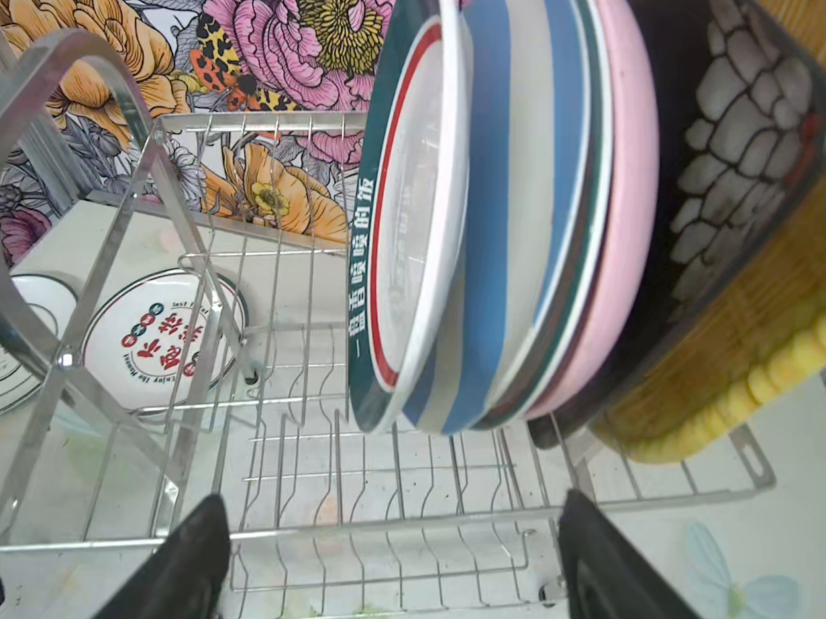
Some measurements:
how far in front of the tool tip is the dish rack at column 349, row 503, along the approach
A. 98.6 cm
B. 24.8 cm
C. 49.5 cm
B

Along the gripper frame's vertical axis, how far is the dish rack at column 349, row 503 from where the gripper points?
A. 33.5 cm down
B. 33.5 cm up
A

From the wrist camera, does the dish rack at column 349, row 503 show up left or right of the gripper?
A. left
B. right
A

